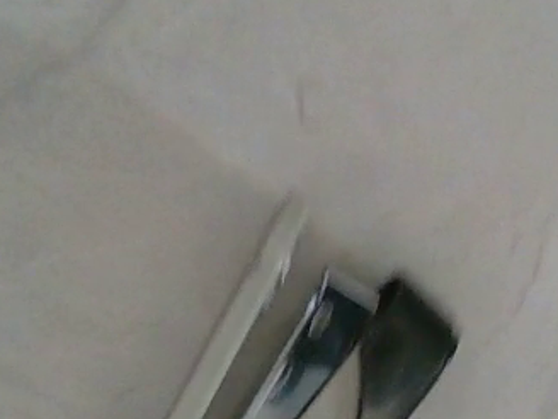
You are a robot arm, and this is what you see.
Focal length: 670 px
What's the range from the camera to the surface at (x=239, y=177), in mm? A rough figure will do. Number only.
208
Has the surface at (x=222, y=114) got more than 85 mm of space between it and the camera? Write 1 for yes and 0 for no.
1
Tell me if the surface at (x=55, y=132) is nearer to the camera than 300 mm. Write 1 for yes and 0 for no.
1
